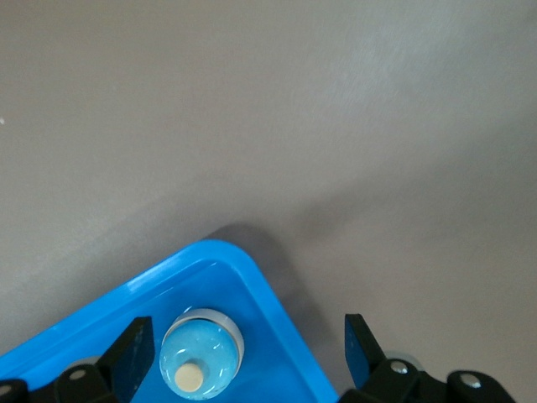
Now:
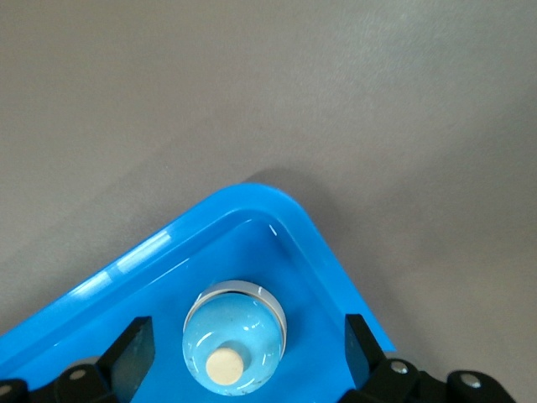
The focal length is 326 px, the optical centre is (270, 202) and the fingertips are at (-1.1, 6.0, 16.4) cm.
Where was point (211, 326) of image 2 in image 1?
[182, 344]
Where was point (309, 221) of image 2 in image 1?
[259, 273]
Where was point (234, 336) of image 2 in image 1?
[198, 354]
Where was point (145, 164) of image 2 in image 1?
[138, 214]
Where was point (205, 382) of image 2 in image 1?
[174, 388]
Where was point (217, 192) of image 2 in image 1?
[190, 245]
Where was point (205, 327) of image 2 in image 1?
[177, 345]
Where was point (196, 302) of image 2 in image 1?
[173, 324]
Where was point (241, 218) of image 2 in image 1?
[210, 262]
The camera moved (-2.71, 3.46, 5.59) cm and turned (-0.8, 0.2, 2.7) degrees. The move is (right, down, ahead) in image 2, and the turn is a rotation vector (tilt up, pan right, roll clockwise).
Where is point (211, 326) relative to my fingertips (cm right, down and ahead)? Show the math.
Same point in image 1: (182, 344)
Lens distortion: small
With the camera's turn undone = (182, 344) rotated by (0.8, -0.2, -2.7) degrees = (188, 343)
Disparity in x = 188 - 211 = -23 px
Pixels from centre = 188 - 270 = -82 px
Depth = (focal length × move right - pixels from centre × move ahead) / disparity = (326 × (-2.71) - (-82) × 5.59) / (-23) = (-883.46 - (-458.38)) / (-23) = -425.08 / (-23) = 18.5 cm
Right of the camera = (x - centre x) × depth / focal length = (211 - 270) × 18.5 / 326 = -3.3 cm
Down from the camera = (y - centre y) × depth / focal length = (326 - 202) × 18.5 / 326 = 7.0 cm
From the fingertips = (right, down, depth) - fingertips = (-3.3, 7.0, 18.5) - (-1.1, 6.0, 16.4) = (-2.2, 1.0, 2.1) cm
Between the fingers? no
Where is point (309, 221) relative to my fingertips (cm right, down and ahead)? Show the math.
Same point in image 1: (259, 273)
Lens distortion: small
With the camera's turn undone = (259, 273) rotated by (0.8, -0.2, -2.7) degrees = (261, 269)
Disparity in x = 261 - 309 = -48 px
Pixels from centre = 261 - 270 = -9 px
Depth = (focal length × move right - pixels from centre × move ahead) / disparity = (326 × (-2.71) - (-9) × 5.59) / (-48) = (-883.46 - (-50.31)) / (-48) = -833.15 / (-48) = 17.4 cm
Right of the camera = (x - centre x) × depth / focal length = (309 - 270) × 17.4 / 326 = 2.1 cm
Down from the camera = (y - centre y) × depth / focal length = (221 - 202) × 17.4 / 326 = 1.0 cm
From the fingertips = (right, down, depth) - fingertips = (2.1, 1.0, 17.4) - (-1.1, 6.0, 16.4) = (3.2, -5.0, 1.0) cm
Between the fingers? no
